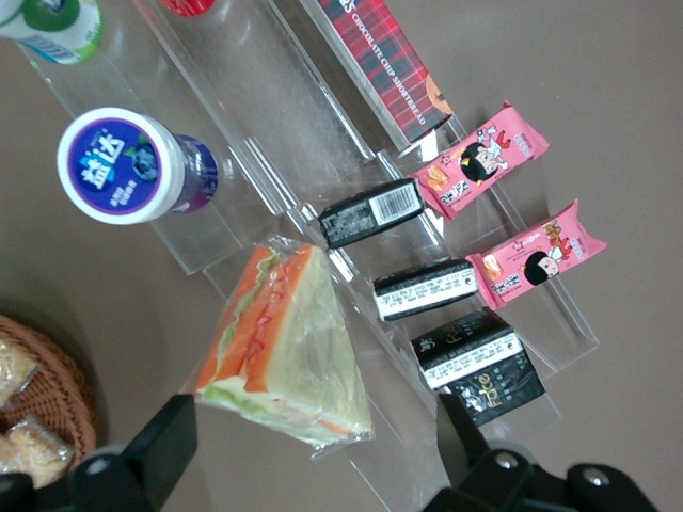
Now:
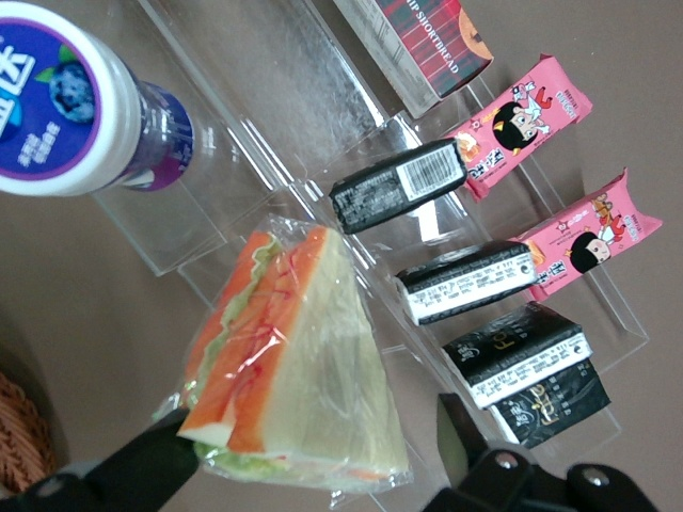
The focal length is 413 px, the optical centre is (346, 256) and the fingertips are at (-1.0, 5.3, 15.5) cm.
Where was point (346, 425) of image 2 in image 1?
[320, 387]
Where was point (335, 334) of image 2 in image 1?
[315, 324]
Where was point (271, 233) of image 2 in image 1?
[271, 248]
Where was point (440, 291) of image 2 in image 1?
[401, 295]
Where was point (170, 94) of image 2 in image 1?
[202, 144]
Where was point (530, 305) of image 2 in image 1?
[483, 310]
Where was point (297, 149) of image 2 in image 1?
[298, 178]
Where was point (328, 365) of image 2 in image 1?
[309, 346]
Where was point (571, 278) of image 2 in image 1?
[525, 289]
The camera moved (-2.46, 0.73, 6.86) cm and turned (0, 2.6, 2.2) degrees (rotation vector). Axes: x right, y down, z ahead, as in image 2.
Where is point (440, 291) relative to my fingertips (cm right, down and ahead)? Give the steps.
Match in image 1: (401, 295)
Lens distortion: small
With the camera's turn undone = (401, 295) rotated by (0, -2.6, -2.2) degrees = (383, 293)
Shift in x = 383 - 440 = -57 px
Pixels from centre = 383 - 346 = 37 px
Depth = (focal length · move right - pixels from centre · move ahead) / shift = (413 · (-2.46) - 37 · 6.86) / (-57) = (-1015.98 - 253.82) / (-57) = -1269.8 / (-57) = 22.3 cm
Right of the camera = (x - centre x) · depth / focal length = (440 - 346) · 22.3 / 413 = 5.1 cm
Down from the camera = (y - centre y) · depth / focal length = (291 - 256) · 22.3 / 413 = 1.9 cm
Offset = (right, down, depth) - fingertips = (5.1, 1.9, 22.3) - (-1.0, 5.3, 15.5) = (6.1, -3.4, 6.8) cm
Between the fingers? no
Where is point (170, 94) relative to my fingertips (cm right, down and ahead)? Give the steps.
Match in image 1: (202, 144)
Lens distortion: small
With the camera's turn undone = (202, 144) rotated by (0, -2.6, -2.2) degrees = (176, 148)
Shift in y = 148 - 94 = 54 px
Pixels from centre = 148 - 256 = -108 px
Depth = (focal length · move down - pixels from centre · move ahead) / shift = (413 · 0.73 - (-108) · 6.86) / 54 = (301.49 - (-740.88)) / 54 = 1042.37 / 54 = 19.3 cm
Right of the camera = (x - centre x) · depth / focal length = (170 - 346) · 19.3 / 413 = -8.2 cm
Down from the camera = (y - centre y) · depth / focal length = (94 - 256) · 19.3 / 413 = -7.6 cm
Offset = (right, down, depth) - fingertips = (-8.2, -7.6, 19.3) - (-1.0, 5.3, 15.5) = (-7.2, -12.9, 3.8) cm
Between the fingers? no
